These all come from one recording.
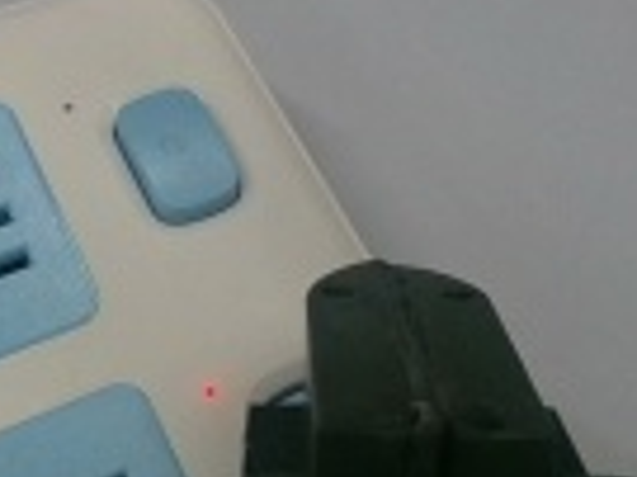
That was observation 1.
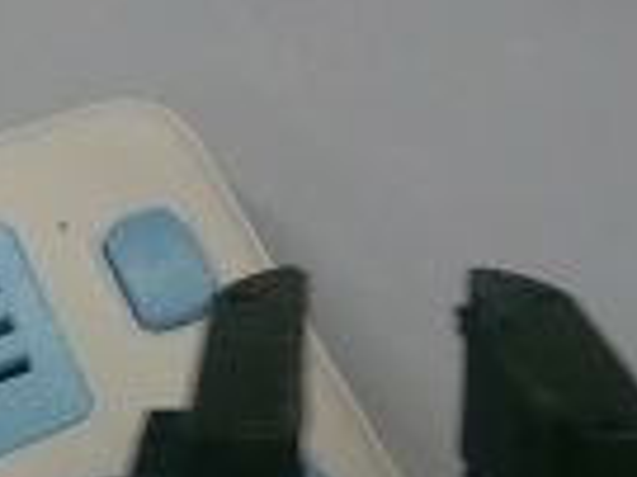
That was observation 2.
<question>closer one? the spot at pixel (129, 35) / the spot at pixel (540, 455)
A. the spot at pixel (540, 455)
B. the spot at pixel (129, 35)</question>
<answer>A</answer>
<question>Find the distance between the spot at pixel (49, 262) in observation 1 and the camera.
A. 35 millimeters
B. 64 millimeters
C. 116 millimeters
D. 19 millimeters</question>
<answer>C</answer>
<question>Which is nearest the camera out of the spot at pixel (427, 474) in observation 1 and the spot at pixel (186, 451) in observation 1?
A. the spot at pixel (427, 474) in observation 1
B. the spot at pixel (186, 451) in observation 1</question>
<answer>A</answer>
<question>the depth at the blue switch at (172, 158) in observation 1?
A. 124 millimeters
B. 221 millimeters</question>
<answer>A</answer>
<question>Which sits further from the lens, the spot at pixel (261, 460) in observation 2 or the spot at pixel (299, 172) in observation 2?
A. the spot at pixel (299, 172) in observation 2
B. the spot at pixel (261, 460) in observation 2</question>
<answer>A</answer>
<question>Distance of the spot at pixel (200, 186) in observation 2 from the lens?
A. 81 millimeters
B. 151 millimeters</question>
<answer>B</answer>
